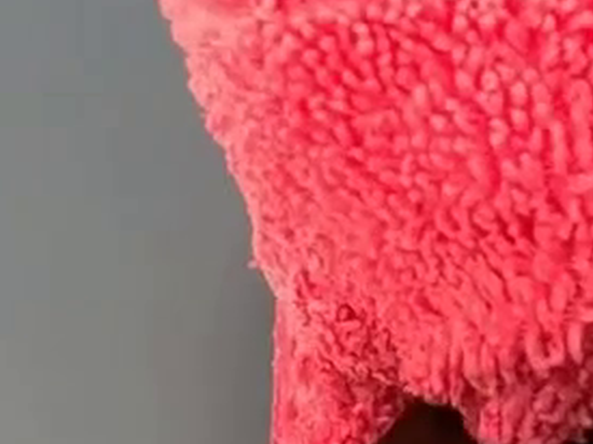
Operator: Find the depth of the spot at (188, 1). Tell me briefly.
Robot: I'd say 8.6 centimeters.
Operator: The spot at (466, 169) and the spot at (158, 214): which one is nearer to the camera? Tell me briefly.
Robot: The spot at (466, 169) is the nearer one.
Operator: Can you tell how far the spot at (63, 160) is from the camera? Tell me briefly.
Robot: The camera is 12.6 centimeters from the spot at (63, 160).
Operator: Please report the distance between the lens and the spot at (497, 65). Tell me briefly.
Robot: Its depth is about 7.4 centimeters.
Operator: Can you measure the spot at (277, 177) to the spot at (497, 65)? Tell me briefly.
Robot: Best guess: 2.9 centimeters.
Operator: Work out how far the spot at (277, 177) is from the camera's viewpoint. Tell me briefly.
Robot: It's 8.6 centimeters away.
